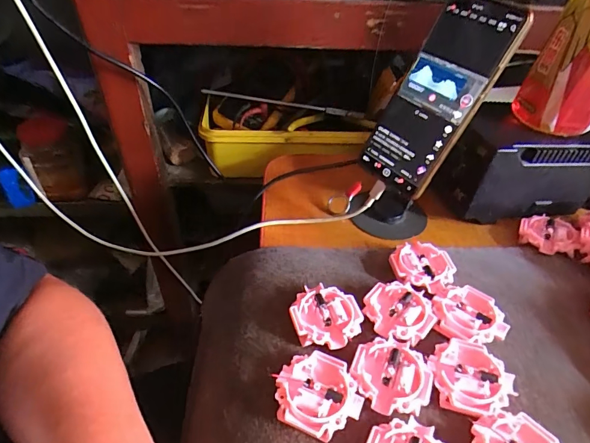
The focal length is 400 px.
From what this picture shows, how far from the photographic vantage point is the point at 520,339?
1.001 ft

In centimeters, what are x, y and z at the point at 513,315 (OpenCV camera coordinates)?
(17.8, 7.6, 32.4)

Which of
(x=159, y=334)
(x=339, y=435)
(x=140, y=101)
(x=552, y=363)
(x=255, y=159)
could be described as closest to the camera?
(x=339, y=435)

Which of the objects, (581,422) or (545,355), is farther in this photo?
(545,355)

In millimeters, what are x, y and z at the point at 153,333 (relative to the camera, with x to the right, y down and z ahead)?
(-367, 290, 1016)

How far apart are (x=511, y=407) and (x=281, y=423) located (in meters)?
0.151

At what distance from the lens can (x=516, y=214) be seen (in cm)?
42.6

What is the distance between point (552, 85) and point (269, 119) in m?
0.344

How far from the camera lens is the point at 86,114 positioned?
1.569ft

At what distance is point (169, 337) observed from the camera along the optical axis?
1021 millimetres

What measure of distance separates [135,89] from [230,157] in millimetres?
148

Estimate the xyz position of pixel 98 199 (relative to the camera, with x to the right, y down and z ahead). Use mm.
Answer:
(-343, -38, 691)

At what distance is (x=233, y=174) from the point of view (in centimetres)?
57.4

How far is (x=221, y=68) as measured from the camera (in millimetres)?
637

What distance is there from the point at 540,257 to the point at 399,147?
0.574 ft

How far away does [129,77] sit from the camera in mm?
440

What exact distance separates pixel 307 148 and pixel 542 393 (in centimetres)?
37.5

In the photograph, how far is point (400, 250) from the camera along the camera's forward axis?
1.180ft

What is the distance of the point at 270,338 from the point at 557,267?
0.280 meters

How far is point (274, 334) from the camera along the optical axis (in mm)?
300

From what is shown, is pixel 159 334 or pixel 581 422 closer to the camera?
pixel 581 422

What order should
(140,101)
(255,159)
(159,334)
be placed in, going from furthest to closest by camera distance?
1. (159,334)
2. (255,159)
3. (140,101)

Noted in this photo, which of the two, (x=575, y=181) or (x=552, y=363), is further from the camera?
(x=575, y=181)
